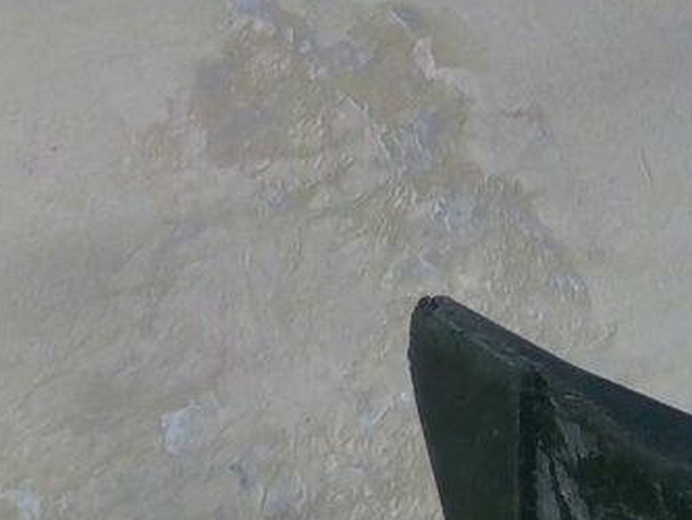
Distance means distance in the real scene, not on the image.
The vector from the point at (113, 454) to the point at (670, 200) has a length of 16 centimetres.
Relative to the camera, the point at (659, 102) sits at a depth of 28 centimetres.
The range from the camera to the point at (113, 454) is 20 centimetres.
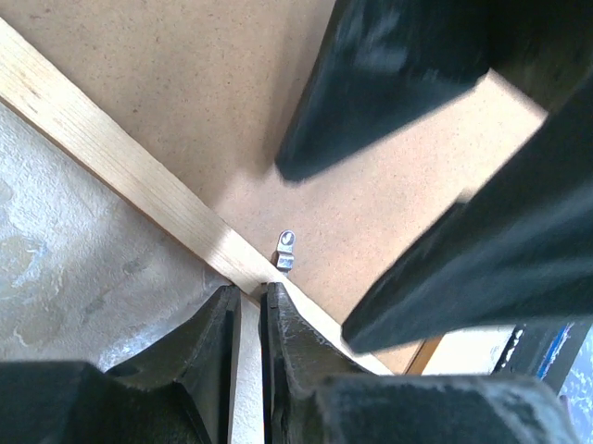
The vector from the point at (359, 27) to the point at (483, 40) has a length of 4 centimetres.
Relative to the camera, the point at (321, 164) sits at a depth of 14 centimetres.
The range from the camera to the point at (483, 40) is 13 centimetres.
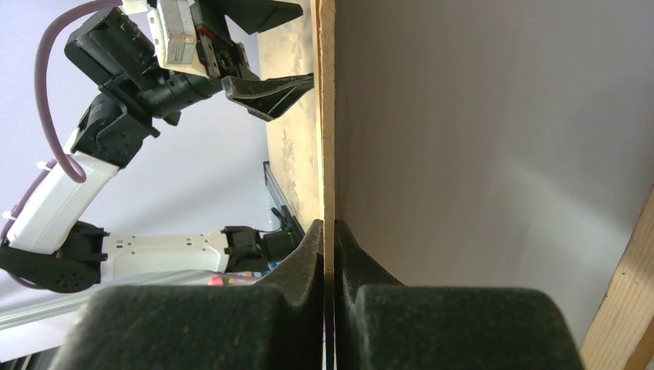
The vector from the point at (133, 129) to the point at (187, 241) has a length of 26 centimetres.
Relative to the camera, the point at (1, 178) sits at a depth of 67 centimetres.
The range from the camera to the point at (21, 183) is 69 centimetres.
